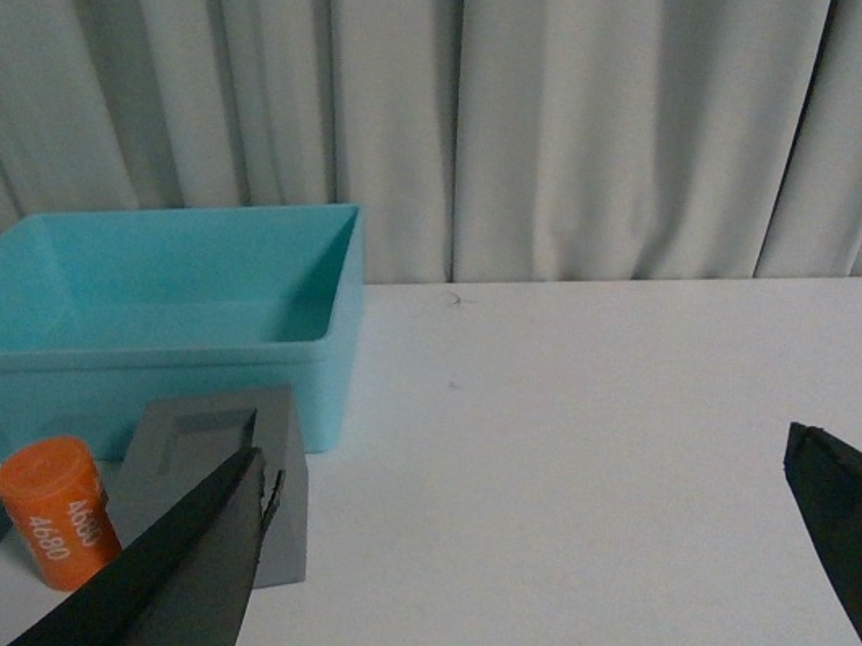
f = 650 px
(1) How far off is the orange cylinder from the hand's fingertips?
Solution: 13.4in
